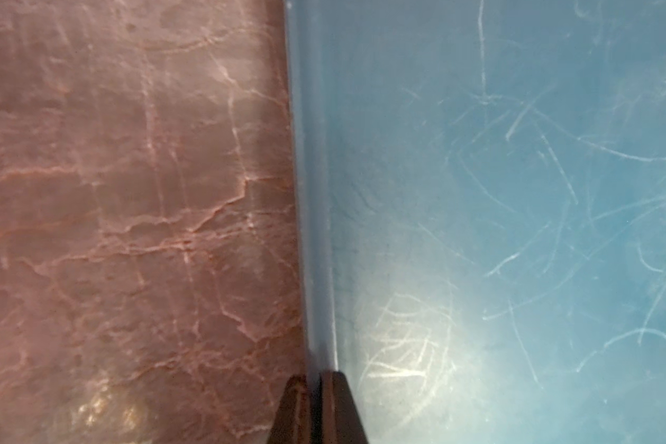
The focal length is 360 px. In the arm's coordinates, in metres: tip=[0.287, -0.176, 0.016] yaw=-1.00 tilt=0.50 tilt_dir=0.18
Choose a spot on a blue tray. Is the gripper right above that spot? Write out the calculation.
Blue tray: pixel (523, 23)
Where the gripper would land: (314, 382)
Error right in the image: about 0.060 m
Error up in the image: about 0.095 m
Image right, in the arm's axes = (cos(yaw), sin(yaw)) = (cos(-1.00), sin(-1.00)) = (0.540, -0.841)
Image up, in the arm's axes = (-sin(yaw), cos(yaw)) = (0.841, 0.540)
Move = error right * image right + error up * image up = 0.060 * (0.540, -0.841) + 0.095 * (0.841, 0.540) = (0.112, 0.001) m
New position = tip + move = (0.287, -0.176) + (0.112, 0.001) = (0.399, -0.175) m
Distance to move = sqrt(0.112^2 + 0.001^2) = 0.112 m
Lined up (within 0.02 m)? 0.112 >= 0.02, so no
